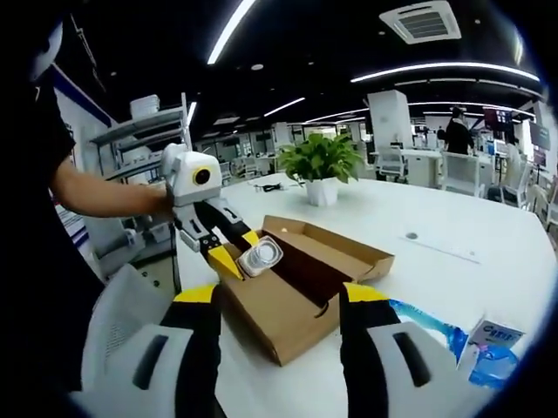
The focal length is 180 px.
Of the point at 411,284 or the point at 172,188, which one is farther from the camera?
the point at 411,284

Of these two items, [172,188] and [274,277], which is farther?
[274,277]

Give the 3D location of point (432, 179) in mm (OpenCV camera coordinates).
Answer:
(2655, -451, 2358)

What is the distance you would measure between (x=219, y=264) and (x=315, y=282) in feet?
0.686

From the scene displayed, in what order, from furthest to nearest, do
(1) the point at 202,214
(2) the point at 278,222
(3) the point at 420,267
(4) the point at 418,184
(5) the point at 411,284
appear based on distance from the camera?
(4) the point at 418,184
(2) the point at 278,222
(3) the point at 420,267
(5) the point at 411,284
(1) the point at 202,214

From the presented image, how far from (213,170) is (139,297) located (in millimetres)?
268

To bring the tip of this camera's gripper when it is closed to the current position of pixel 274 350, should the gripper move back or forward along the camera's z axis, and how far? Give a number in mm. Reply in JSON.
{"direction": "forward", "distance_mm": 48}

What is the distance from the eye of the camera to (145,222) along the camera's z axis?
2.243 m

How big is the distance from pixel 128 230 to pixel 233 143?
5441mm

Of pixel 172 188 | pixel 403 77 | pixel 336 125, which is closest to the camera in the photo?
pixel 172 188

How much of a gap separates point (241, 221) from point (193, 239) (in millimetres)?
73

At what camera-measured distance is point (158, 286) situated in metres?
1.463

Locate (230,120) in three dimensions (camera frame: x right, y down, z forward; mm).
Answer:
(-1685, -2902, 5631)

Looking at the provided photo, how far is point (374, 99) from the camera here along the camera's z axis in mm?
4498

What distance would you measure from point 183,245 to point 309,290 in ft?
1.810

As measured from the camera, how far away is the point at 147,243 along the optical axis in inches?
82.04

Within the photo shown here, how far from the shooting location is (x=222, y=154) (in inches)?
246.80

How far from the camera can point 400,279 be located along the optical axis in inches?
12.20

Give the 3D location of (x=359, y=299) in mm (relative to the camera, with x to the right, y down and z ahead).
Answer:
(43, 51, 84)

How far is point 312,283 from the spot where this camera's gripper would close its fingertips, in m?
0.235

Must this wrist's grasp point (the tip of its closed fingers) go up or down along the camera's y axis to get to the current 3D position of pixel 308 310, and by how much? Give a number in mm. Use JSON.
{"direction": "down", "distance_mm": 142}

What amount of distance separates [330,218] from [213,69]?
340.1cm

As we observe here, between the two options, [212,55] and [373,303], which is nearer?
[373,303]

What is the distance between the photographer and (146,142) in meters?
2.937

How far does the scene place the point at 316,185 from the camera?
786 mm

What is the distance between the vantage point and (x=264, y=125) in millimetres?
6263

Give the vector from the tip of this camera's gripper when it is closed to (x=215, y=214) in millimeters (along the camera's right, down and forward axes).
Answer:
(-105, -42, 130)
